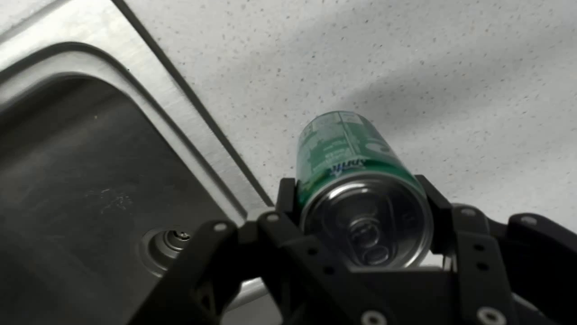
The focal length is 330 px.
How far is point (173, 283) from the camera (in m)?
0.089
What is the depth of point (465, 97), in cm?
30.6
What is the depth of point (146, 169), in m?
0.456
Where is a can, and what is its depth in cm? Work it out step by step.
Position in the image: (361, 197)
Edge pixels: (296, 190), (422, 188)
Apparent span = √((422 − 296)² + (190 − 188)²) = 126 px
Physical span ≈ 5.3 cm
Distance from the camera = focal length × physical span / apparent span = 330 × 5.3 / 126 = 13.9 cm
